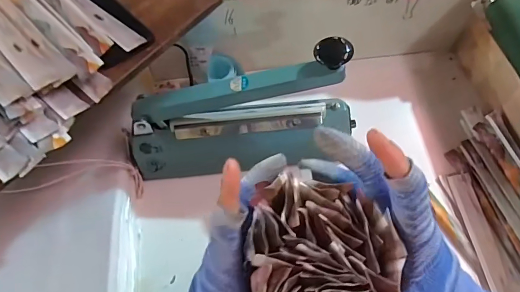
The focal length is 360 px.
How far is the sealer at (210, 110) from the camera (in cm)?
49.4
